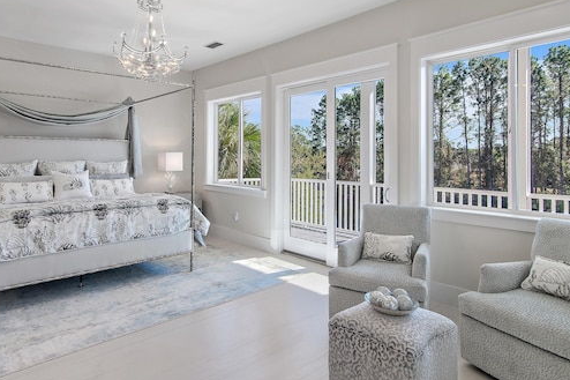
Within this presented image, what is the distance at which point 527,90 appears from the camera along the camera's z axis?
3.18 m

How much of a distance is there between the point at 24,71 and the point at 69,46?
26.8 inches

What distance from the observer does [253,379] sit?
7.46 ft

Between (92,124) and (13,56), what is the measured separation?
1.30 metres

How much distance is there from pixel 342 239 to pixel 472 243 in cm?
157

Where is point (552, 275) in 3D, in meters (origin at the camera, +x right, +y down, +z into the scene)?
(1.62, 0.51, 2.42)

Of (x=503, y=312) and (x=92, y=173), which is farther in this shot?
(x=92, y=173)

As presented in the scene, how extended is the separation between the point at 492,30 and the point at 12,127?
222 inches

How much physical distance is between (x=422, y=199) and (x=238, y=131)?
3.29 metres

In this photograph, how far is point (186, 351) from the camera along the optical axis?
257 centimetres

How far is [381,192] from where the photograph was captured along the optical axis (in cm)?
412

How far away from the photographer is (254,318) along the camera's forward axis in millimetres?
3133

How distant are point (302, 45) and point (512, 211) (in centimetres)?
297

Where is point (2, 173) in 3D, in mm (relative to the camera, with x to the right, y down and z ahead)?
(-3424, -197, 4367)

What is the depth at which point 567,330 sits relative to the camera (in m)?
1.98

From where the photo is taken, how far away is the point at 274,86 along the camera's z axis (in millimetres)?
5065

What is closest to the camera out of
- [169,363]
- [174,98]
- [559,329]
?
[559,329]

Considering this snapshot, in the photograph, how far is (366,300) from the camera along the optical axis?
221cm

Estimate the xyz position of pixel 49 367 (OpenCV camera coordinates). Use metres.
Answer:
(-1.48, 1.11, 2.33)

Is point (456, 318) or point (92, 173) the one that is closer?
point (456, 318)

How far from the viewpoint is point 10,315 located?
3.04 meters

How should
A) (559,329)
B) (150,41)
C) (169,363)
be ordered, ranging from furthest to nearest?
(150,41) > (169,363) > (559,329)

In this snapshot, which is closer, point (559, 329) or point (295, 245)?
point (559, 329)
